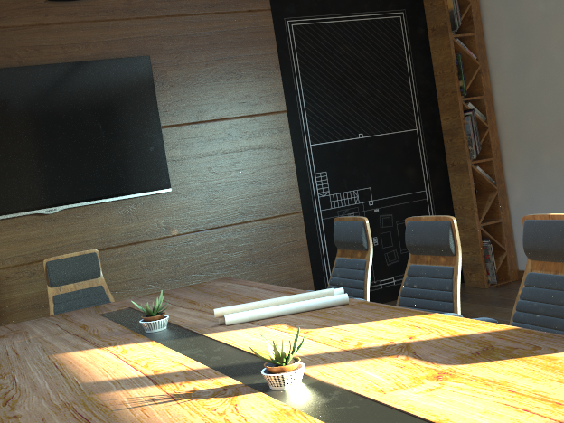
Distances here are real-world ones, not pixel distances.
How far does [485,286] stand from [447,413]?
5.86 meters

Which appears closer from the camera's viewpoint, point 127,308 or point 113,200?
point 127,308

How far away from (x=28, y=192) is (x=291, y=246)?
238cm

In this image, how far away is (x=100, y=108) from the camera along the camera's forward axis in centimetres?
653

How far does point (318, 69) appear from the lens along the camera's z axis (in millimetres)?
7592

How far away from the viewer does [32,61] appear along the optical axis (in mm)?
6371

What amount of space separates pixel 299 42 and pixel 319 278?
7.31 feet

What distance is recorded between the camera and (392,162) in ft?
26.0

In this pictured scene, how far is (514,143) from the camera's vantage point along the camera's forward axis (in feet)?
25.4

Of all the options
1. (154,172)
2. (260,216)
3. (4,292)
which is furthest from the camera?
(260,216)

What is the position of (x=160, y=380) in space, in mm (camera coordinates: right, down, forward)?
(-450, 624, 2972)

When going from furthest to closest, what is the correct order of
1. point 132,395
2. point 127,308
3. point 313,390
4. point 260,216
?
point 260,216
point 127,308
point 132,395
point 313,390

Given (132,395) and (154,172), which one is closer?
(132,395)

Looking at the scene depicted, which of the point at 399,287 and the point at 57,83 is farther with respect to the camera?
the point at 399,287

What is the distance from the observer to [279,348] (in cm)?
318

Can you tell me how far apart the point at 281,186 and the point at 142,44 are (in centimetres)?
176

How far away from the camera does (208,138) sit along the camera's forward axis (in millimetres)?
7001

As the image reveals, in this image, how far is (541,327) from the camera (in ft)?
11.4

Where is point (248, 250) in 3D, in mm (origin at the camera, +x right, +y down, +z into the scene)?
(-303, 351, 7153)

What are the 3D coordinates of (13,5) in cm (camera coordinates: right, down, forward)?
(-213, -163, 631)

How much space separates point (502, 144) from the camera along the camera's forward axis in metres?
7.89

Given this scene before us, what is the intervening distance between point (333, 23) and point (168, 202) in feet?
7.90

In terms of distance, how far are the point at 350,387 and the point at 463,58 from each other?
19.5ft
